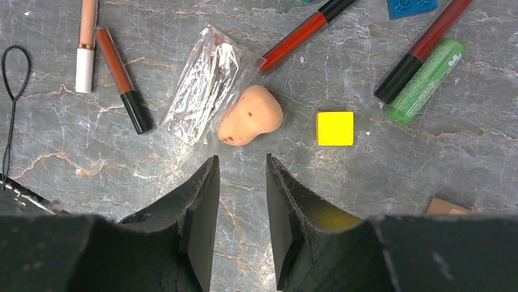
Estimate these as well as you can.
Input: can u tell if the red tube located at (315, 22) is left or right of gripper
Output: Right.
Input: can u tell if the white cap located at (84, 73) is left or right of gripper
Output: Left.
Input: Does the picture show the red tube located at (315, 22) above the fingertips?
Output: Yes.
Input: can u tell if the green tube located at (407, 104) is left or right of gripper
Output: Right.
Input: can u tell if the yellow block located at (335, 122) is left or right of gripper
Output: Right.
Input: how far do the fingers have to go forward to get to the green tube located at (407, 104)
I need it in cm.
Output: 6.8 cm.
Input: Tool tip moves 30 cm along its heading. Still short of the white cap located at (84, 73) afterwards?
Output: No.
